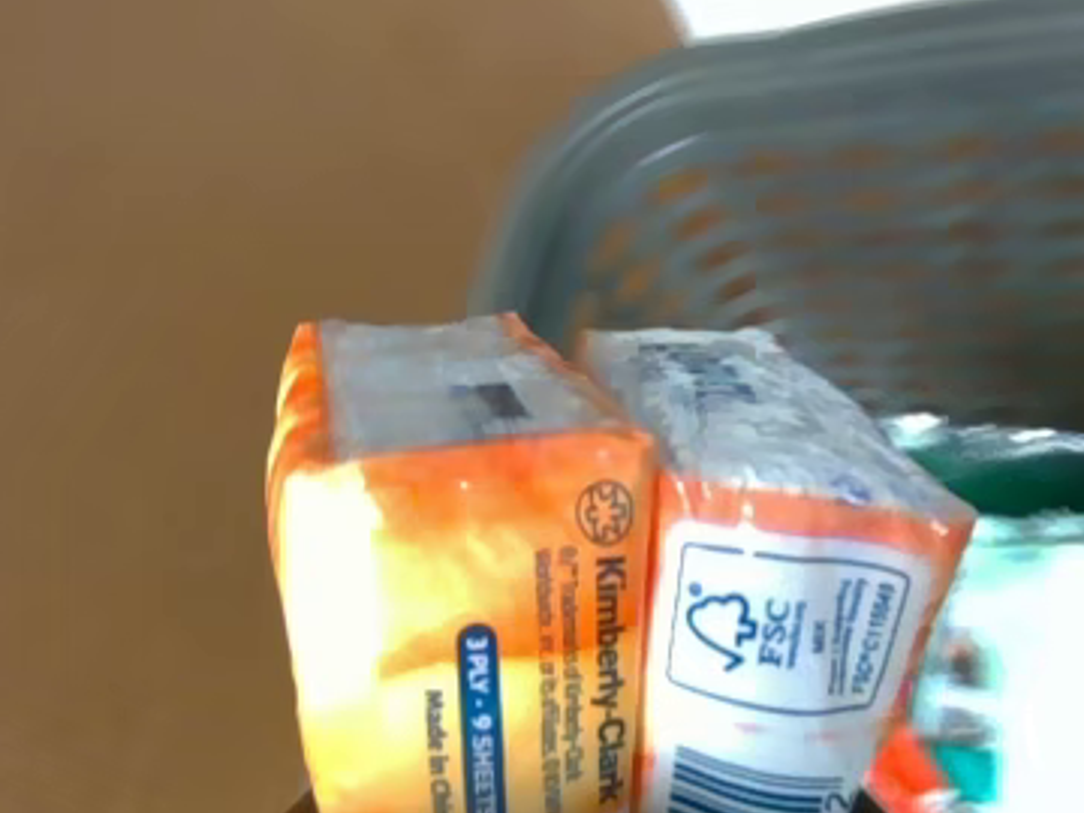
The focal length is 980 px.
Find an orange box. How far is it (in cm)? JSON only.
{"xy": [459, 462], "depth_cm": 6.3}
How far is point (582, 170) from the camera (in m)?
0.362
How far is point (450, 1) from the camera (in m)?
0.495
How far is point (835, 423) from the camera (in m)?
0.074
